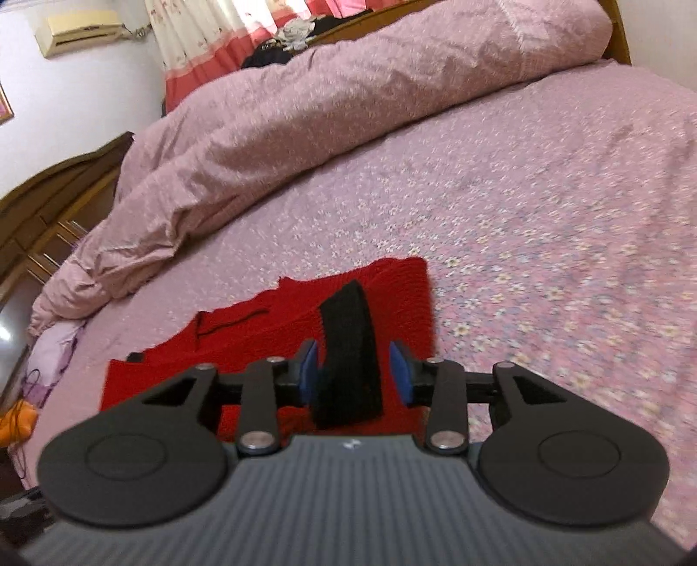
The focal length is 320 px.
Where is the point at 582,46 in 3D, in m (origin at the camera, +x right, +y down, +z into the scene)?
(0.447, -0.434, 0.396)

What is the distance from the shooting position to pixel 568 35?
391 mm

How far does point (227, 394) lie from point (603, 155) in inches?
14.94

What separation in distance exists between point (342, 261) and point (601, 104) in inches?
17.06

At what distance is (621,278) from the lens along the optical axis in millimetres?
165

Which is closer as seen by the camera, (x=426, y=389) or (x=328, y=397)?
(x=426, y=389)

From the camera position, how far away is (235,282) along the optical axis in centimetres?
43.7

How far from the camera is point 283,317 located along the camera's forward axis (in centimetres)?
30.4

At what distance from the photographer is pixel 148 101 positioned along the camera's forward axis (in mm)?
1969

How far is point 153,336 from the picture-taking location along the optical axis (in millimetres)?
455

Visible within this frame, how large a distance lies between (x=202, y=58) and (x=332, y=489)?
111.94 inches

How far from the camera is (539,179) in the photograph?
0.920ft

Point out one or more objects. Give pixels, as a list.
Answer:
- cardigan (269, 322)
- black cuff (351, 343)

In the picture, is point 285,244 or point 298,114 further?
point 298,114

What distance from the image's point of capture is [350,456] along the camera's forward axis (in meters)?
0.052

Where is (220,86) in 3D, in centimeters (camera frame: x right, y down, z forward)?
(-44.3, -60.7, 89.2)

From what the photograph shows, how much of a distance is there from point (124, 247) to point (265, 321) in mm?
556

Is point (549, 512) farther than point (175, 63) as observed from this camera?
No
